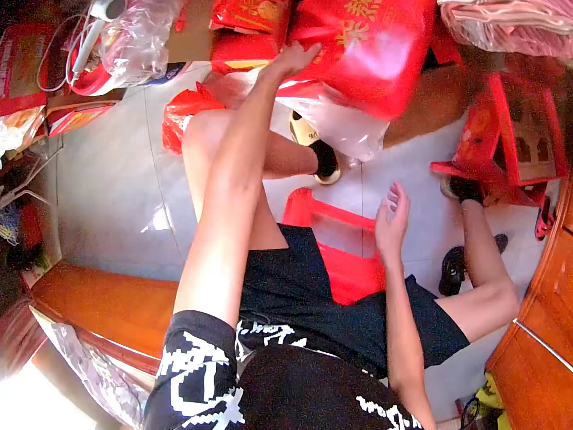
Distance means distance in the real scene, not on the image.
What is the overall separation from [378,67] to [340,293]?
1.692 ft

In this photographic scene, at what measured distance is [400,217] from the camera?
481 millimetres

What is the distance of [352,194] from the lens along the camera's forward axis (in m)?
0.83

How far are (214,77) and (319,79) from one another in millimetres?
459

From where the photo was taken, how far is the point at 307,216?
724 mm

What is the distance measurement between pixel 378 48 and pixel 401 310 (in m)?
0.53

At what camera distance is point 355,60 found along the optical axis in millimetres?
407

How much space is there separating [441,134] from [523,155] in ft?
1.06

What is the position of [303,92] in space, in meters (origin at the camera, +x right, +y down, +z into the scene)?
(0.031, -0.284, 0.521)

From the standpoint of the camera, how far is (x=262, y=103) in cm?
30.9

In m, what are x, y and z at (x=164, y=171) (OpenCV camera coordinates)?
(-0.519, -0.182, 0.944)

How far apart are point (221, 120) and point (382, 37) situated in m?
0.37

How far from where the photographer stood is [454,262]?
833 mm

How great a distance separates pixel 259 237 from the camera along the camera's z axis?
1.411ft

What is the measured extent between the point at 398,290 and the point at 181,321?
1.342 ft

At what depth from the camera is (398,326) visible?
401mm

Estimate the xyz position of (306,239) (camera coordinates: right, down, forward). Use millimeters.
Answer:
(41, 52, 519)

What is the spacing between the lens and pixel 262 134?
11.78 inches
